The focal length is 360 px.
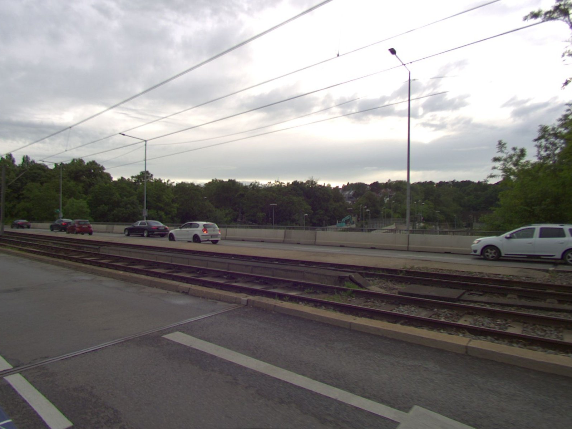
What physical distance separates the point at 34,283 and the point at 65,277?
1110mm

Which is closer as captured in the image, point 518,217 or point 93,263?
point 93,263

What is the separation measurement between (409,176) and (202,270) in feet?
50.5

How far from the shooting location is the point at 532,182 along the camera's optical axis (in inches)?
794

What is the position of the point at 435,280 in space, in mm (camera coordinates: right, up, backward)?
(4218, -1815, -10481)

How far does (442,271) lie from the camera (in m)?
12.2

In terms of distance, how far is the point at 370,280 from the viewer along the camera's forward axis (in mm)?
9988

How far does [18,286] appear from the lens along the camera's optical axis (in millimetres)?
8209

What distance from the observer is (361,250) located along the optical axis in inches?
862

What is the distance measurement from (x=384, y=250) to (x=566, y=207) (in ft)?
28.0

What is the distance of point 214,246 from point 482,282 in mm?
14736

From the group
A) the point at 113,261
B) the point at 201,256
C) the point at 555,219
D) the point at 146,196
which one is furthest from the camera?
the point at 146,196

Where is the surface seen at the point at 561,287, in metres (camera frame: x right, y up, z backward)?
(7.02, -1.81, -9.72)

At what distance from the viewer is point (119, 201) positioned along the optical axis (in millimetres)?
71481

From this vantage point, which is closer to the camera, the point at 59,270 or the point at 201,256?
the point at 59,270

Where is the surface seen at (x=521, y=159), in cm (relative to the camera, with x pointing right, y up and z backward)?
(1250, 285, -2013)

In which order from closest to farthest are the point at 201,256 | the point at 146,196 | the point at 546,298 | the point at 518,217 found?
the point at 546,298
the point at 201,256
the point at 518,217
the point at 146,196

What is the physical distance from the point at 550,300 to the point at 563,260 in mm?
8083

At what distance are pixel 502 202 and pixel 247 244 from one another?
1662 cm

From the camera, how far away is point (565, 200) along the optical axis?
19.0 m

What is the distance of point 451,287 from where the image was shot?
885 cm

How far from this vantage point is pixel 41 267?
1180 centimetres
